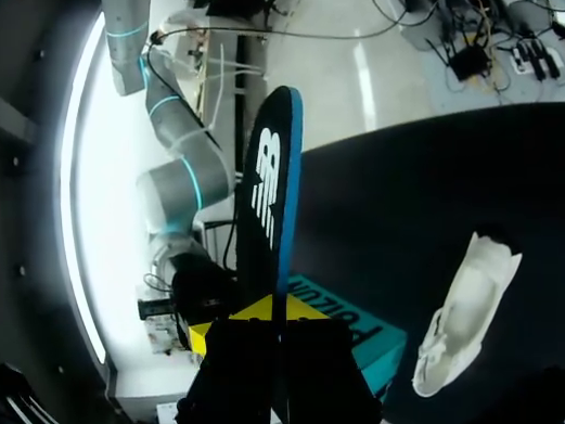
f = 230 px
Pick the nearer of the spot at pixel (444, 254) and the spot at pixel (125, 212).
spot at pixel (444, 254)
Please tell me the depth of the spot at pixel (138, 352) as seen from the camera. Report lengths in meters. No need to be exact.
2.5
What's the range from the camera to the spot at pixel (286, 36) (meters)? No need to be exact.
2.0
Find the distance between the spot at pixel (137, 239) and the camera. Report lengths in meters. No need to be exact.
2.5
Depth estimate for the spot at pixel (193, 373), please. Report lengths in meters. No need to be exact.
2.7
Work out how far the spot at pixel (131, 344) is from the camera's viewpoint. Report lengths in meters. No need to be exact.
2.5
